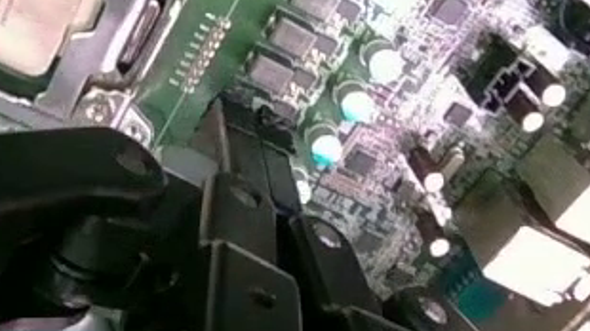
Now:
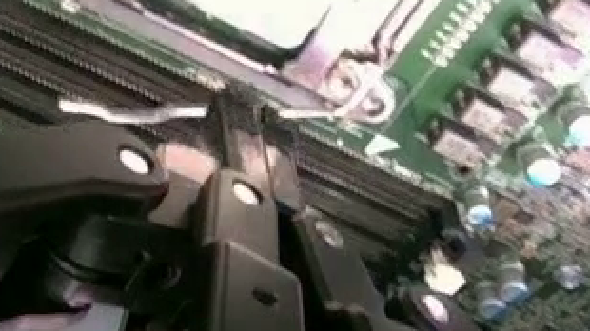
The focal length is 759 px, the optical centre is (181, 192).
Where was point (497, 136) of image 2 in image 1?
hidden
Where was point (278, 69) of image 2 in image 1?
[31, 99]
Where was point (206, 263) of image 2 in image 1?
on the gripper
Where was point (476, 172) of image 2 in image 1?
hidden
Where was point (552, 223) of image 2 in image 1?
hidden
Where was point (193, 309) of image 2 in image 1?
on the gripper
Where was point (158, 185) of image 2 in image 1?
on the gripper
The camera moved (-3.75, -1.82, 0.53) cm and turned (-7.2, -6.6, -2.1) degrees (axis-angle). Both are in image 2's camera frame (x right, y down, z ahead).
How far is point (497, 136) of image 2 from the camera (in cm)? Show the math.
Match in image 1: hidden, so can't triangulate
Estimated depth ≈ 19.3 cm
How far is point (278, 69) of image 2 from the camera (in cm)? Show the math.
Match in image 1: (31, 99)
Lens distortion: small
Corrected for the turn = (31, 99) rotated by (7.2, 6.6, 2.1) degrees = (123, -2)
Disparity in x = 123 - 278 = -155 px
Pixels from centre = 123 - 181 = -58 px
Depth = (focal length * move right - pixels from centre * move ahead) / disparity = (759 * (-3.75) - (-58) * 0.53) / (-155) = (-2846.25 - (-30.74)) / (-155) = -2815.51 / (-155) = 18.2 cm
